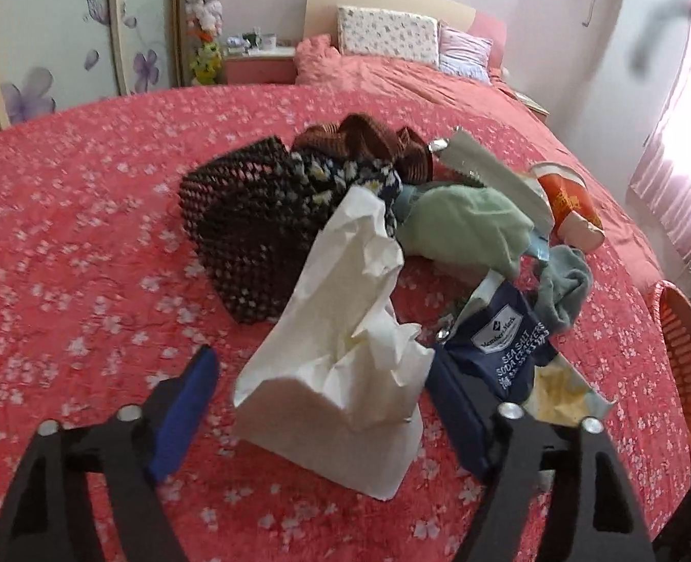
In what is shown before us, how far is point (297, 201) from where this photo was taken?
0.477ft

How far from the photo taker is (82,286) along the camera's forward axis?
0.444 feet

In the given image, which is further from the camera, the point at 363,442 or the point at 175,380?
the point at 363,442

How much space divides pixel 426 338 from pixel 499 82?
7.792 feet

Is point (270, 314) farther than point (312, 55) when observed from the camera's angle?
No

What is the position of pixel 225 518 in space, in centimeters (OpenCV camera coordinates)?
(-4.4, 9.3, 9.1)

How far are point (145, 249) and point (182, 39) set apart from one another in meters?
2.16

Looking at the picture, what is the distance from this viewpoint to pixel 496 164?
0.17m

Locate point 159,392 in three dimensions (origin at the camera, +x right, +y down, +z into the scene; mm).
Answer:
(-51, 31, 72)

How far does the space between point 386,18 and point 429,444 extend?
2.10m

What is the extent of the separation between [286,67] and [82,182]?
172.9cm

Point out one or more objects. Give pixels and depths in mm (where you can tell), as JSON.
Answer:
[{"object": "crumpled white paper bag", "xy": [344, 324], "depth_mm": 94}, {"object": "dark blue cracker packet", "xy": [502, 340], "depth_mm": 136}, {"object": "worktop", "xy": [41, 263]}]

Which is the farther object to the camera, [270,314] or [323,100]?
[323,100]

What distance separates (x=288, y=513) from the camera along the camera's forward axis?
0.10 metres

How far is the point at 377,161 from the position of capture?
0.16m

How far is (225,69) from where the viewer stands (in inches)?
57.30

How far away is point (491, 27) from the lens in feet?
5.05

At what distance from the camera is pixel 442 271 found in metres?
0.19
